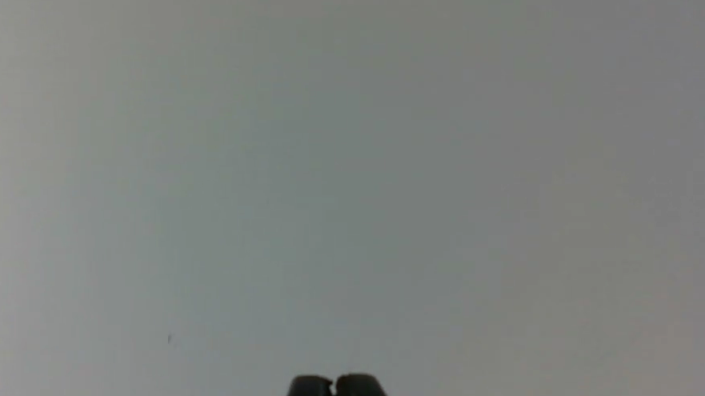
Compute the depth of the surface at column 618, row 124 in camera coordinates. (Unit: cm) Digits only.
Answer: 57.6
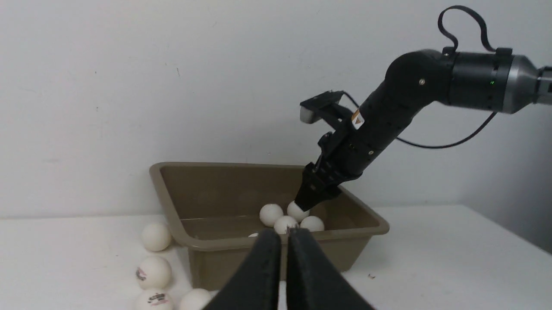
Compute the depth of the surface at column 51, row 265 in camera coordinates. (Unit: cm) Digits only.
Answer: 47.2
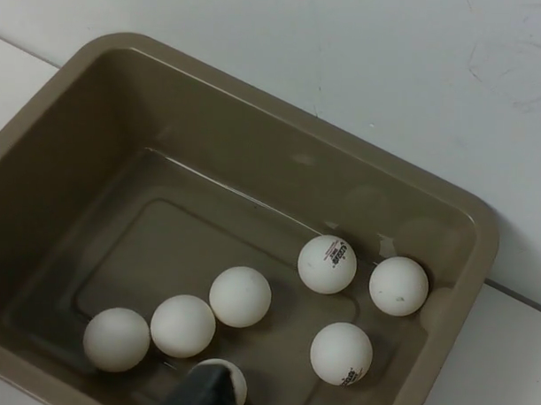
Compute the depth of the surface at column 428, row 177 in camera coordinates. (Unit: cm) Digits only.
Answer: 48.9
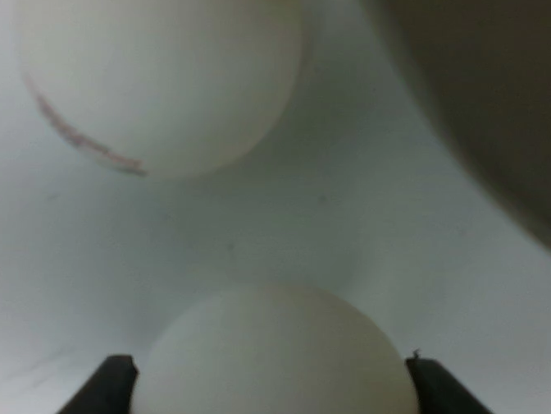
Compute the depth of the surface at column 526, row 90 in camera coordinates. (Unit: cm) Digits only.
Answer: 12.4
